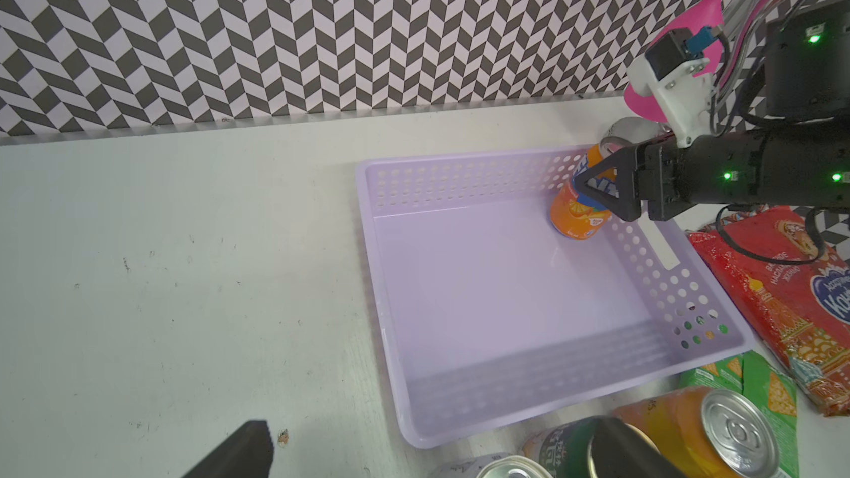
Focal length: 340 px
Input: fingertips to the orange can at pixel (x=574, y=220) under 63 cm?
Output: Yes.
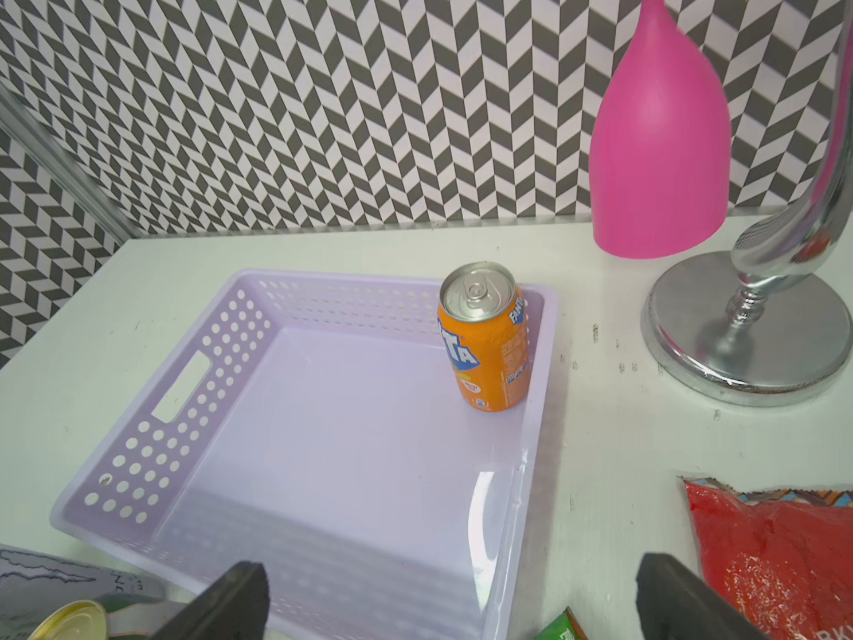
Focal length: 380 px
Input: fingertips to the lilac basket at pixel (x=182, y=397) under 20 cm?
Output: No.
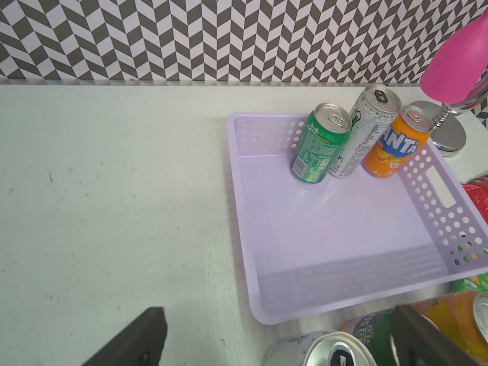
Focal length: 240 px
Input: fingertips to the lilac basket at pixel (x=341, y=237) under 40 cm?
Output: Yes.
